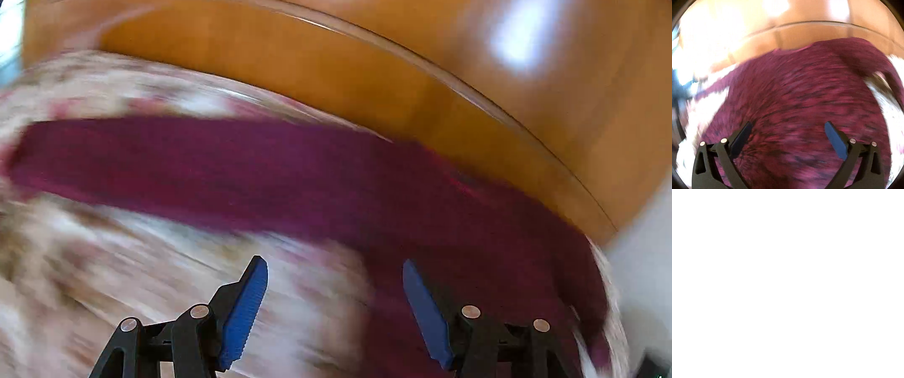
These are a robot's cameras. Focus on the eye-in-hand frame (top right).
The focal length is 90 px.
(1) Does the tabletop at <802, 33> or the garment at <795, 94> sit farther from the camera? Tell me briefly.
Solution: The tabletop is further.
(2) Range to pixel <786, 128> (inches)? Tell me briefly.
Solution: Estimated at 6.5 inches.
(3) How far off is pixel <711, 104> from whoever took this picture (inches)? Tell me briefly.
Solution: Roughly 13.9 inches.
